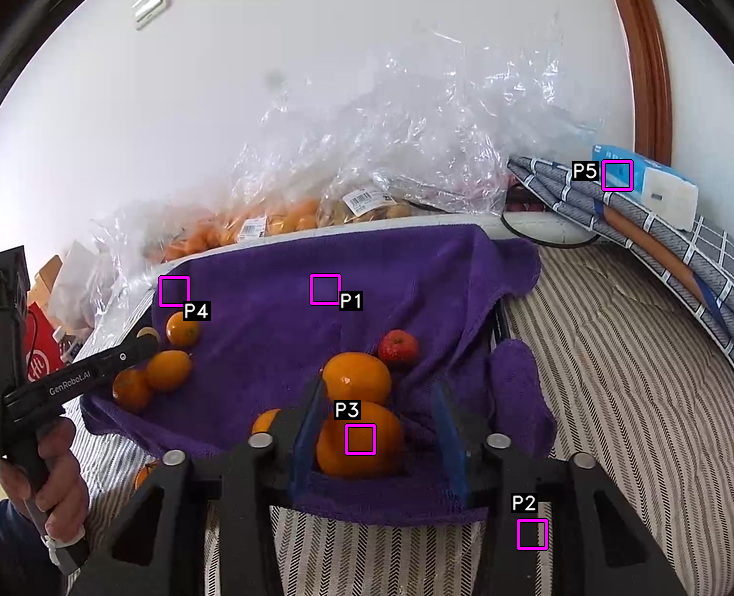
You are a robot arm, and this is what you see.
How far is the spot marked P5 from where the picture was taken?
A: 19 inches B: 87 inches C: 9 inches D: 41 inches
C
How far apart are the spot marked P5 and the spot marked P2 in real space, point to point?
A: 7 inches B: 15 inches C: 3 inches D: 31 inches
B
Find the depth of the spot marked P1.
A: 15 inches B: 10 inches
B
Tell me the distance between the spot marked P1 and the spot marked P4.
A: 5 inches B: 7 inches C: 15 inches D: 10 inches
B
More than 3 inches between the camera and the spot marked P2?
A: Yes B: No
B
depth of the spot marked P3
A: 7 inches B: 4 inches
B
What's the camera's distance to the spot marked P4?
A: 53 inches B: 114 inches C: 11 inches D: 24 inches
C
